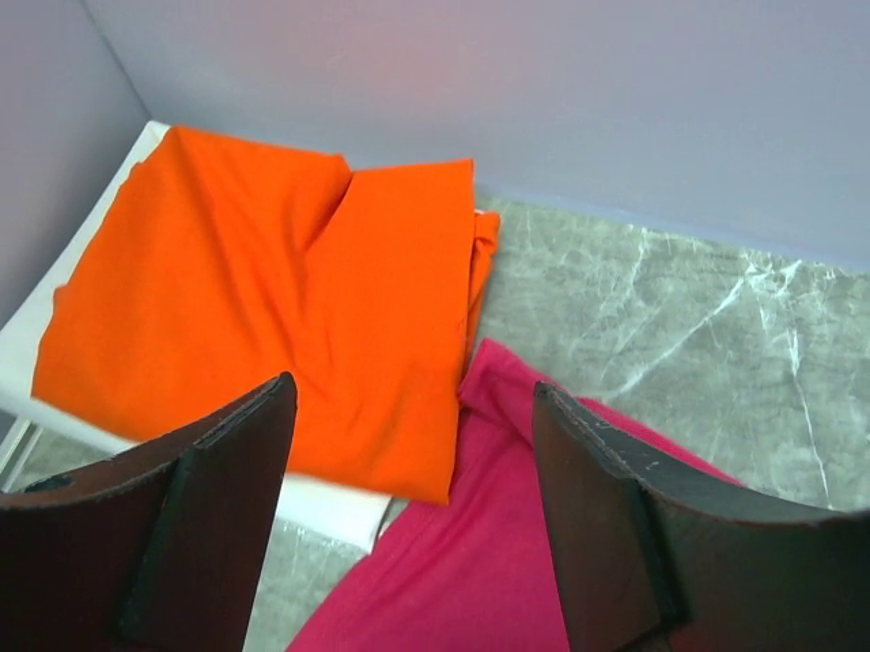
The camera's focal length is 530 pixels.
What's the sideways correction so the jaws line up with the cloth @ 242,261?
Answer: left 11.0 cm
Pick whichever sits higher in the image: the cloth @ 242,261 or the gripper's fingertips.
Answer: the cloth @ 242,261
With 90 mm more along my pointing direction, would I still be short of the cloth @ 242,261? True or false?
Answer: true
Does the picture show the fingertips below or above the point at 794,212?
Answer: below
